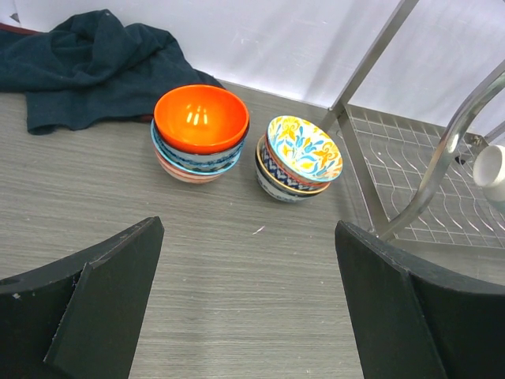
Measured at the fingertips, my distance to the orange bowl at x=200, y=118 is two hundred eighty millimetres.
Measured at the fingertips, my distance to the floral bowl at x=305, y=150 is three hundred fifty-four millimetres.
